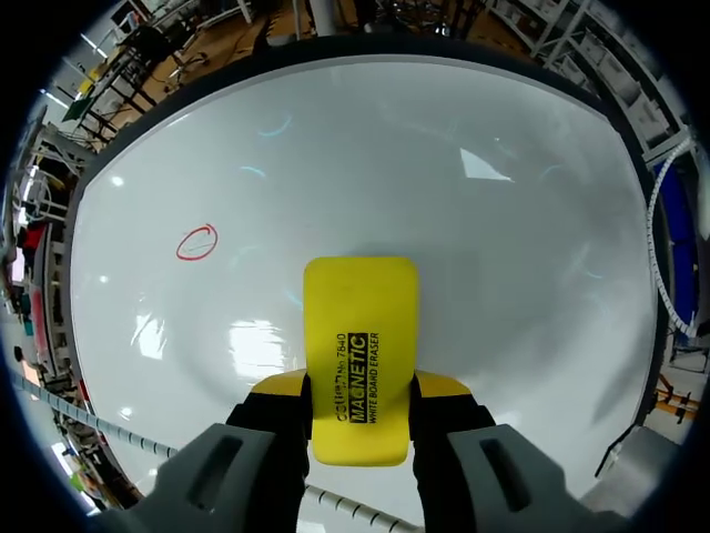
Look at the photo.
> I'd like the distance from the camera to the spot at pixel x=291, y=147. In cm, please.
The depth is 13 centimetres.
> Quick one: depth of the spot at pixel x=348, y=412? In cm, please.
It's 9 centimetres away.
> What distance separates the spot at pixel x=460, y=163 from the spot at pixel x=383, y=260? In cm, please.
~9 centimetres
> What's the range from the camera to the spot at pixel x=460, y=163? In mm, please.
It's about 128 millimetres away.
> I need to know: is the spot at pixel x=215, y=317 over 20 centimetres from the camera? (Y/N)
N
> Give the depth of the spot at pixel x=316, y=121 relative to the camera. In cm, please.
Looks like 13 centimetres.
